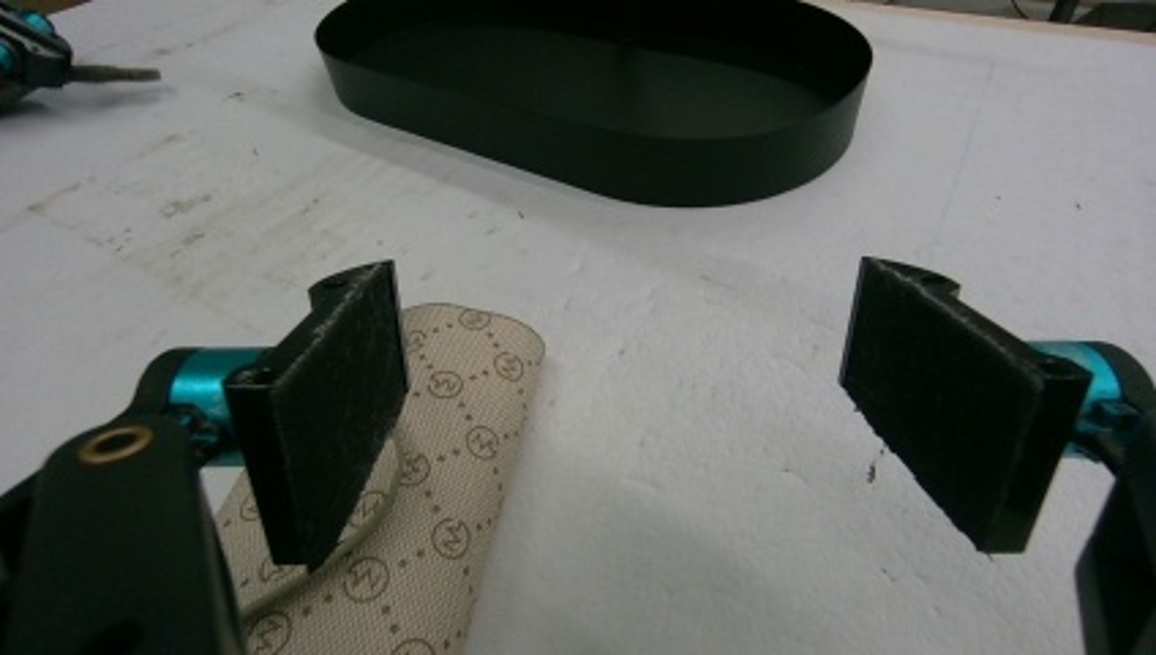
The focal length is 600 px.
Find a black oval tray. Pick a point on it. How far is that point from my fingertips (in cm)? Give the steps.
Where the fingertips would meet: at (624, 361), depth ≈ 11.2 cm
Black oval tray: at (677, 102), depth ≈ 29.4 cm
Forward = object depth - fingertip depth = 29.4 - 11.2 = 18.2 cm
Right of the fingertips ≈ 4.1 cm
Down from the fingertips ≈ -11.8 cm
Total distance = sqrt(forward^2 + right^2 + down^2) = sqrt(18.2^2 + 4.1^2 + (-11.8)^2) = 22.1 cm
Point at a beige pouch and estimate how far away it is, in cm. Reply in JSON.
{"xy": [383, 601], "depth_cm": 11.1}
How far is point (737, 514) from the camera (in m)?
0.144
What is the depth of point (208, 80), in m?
0.363
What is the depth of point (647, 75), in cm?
31.7
